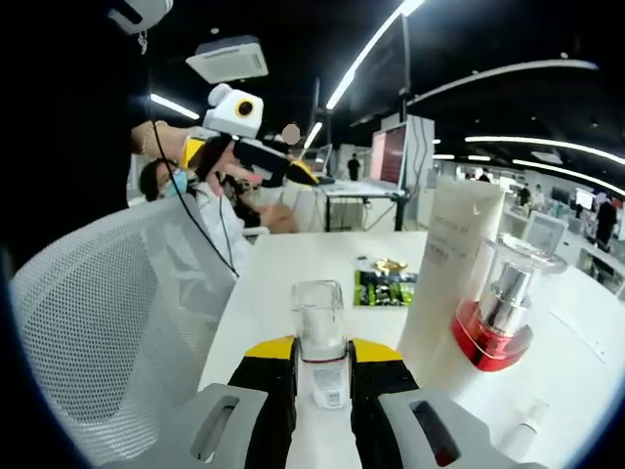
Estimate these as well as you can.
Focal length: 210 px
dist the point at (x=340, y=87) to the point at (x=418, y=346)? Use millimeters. 4052 millimeters
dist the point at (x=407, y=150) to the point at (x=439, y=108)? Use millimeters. 4487 millimeters
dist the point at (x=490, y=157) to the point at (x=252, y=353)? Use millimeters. 6469 millimeters
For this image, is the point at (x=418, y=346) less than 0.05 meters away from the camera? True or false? false
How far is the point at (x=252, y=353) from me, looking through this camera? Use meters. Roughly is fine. 0.08 meters
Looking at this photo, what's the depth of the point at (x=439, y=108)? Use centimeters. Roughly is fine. 335 centimeters
